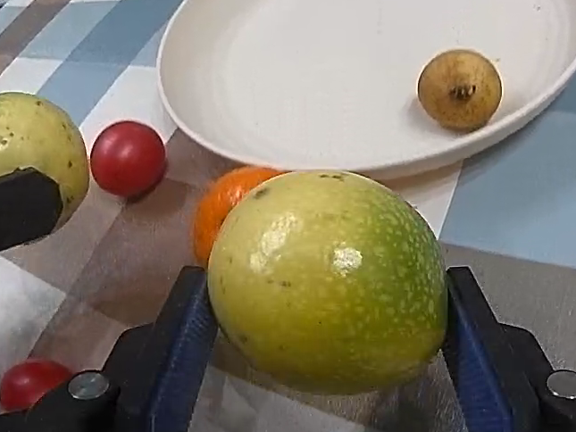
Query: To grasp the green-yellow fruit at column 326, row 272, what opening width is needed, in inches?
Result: About 1.8in
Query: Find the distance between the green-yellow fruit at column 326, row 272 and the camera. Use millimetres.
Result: About 94mm
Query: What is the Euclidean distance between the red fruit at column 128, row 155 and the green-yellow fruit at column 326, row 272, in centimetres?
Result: About 13.8cm
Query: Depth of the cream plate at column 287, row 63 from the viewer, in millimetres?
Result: About 251mm
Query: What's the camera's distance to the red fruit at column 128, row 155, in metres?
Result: About 0.207m
